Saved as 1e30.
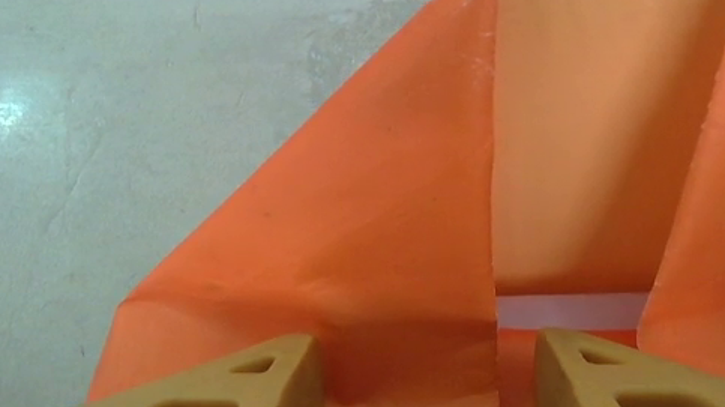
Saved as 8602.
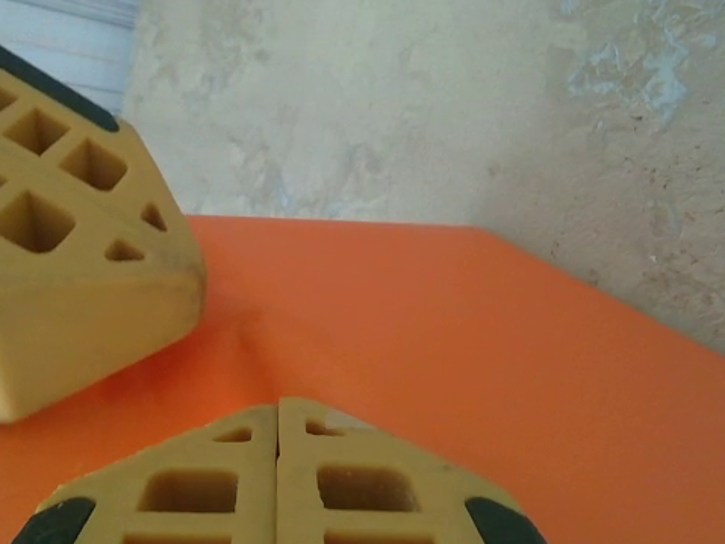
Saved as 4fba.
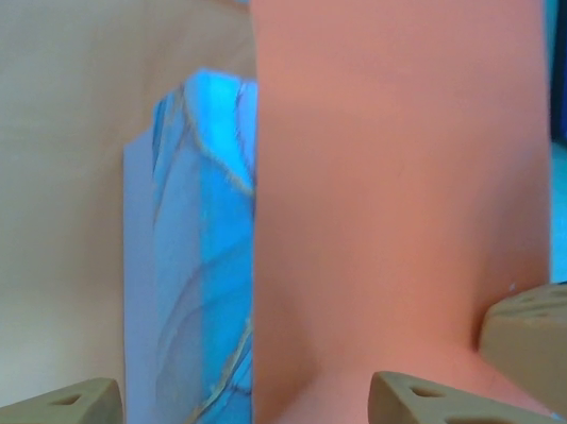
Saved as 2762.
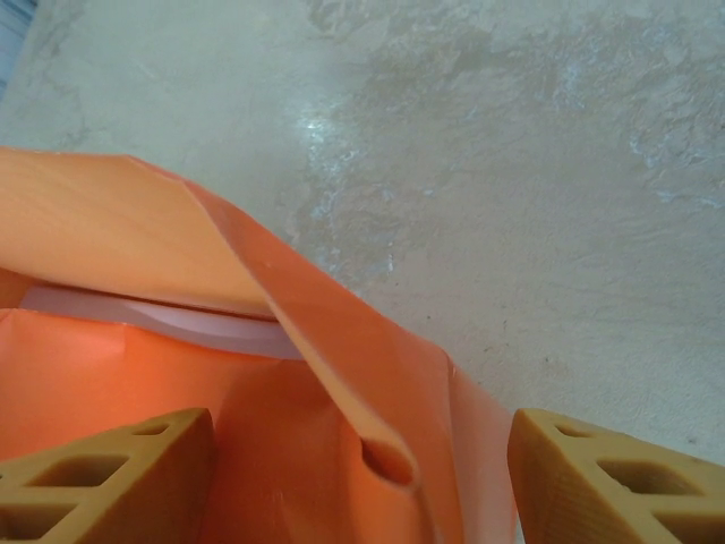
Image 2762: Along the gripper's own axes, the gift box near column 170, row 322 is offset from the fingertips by 4.9 centimeters left, 0.9 centimeters up and 2.6 centimeters forward.
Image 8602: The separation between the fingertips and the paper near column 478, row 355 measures 6.1 centimeters.
